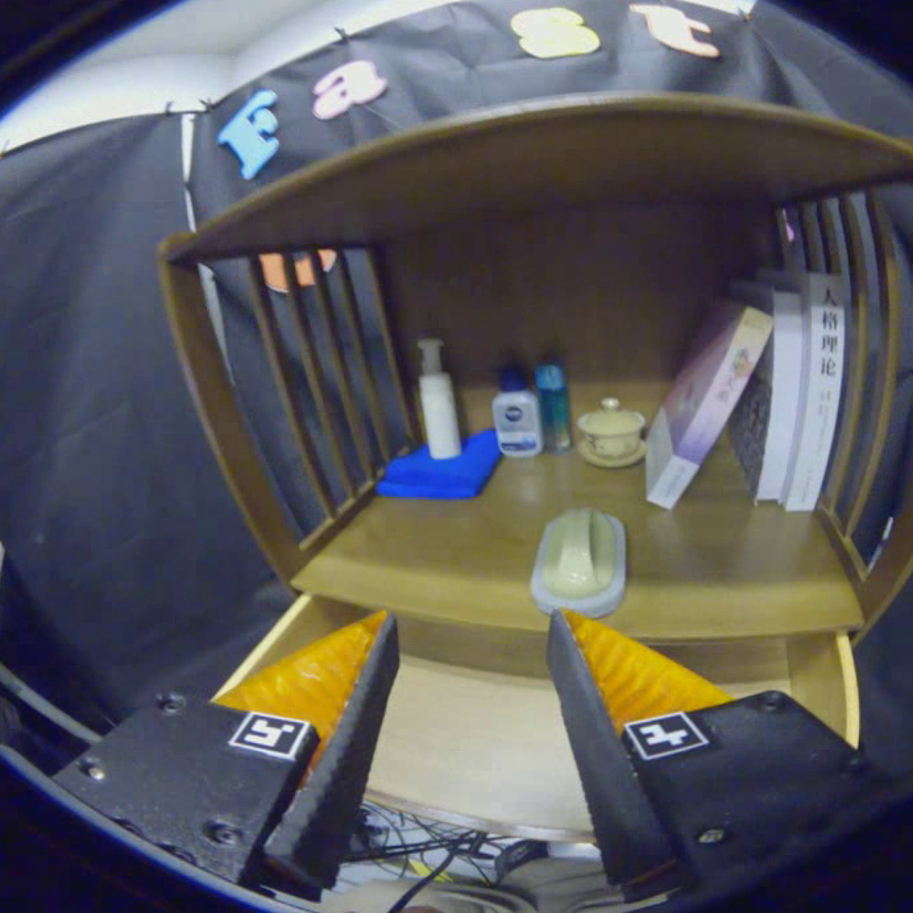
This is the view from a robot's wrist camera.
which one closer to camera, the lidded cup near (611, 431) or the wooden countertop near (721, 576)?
The wooden countertop
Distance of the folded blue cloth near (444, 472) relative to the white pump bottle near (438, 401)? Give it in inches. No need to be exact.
5 in
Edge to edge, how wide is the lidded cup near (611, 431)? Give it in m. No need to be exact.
0.08 m
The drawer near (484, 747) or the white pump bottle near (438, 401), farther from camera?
The white pump bottle
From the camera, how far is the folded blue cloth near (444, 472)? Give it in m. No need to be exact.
0.53 m
